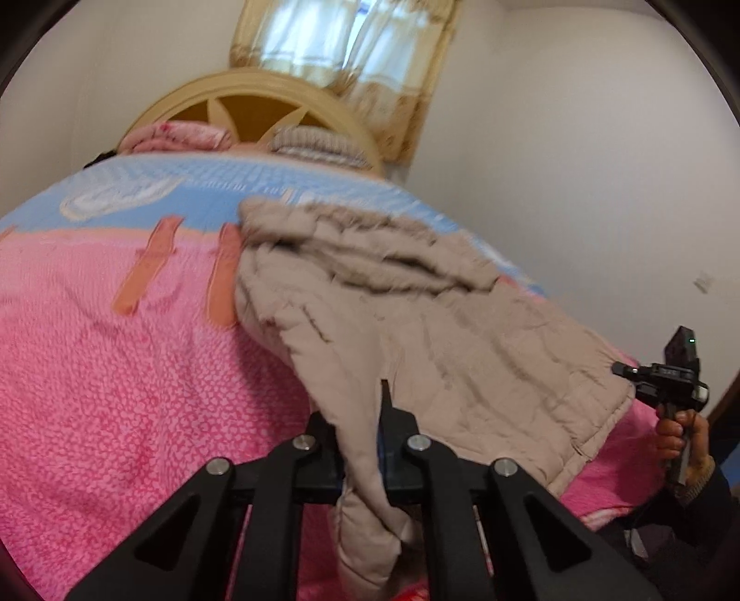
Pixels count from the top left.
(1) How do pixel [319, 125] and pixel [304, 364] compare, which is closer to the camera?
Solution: That would be pixel [304, 364].
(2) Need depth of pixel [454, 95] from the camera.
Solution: Its depth is about 159.1 centimeters.
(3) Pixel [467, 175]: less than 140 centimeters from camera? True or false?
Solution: False.
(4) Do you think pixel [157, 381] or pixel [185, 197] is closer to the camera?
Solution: Closer: pixel [157, 381]
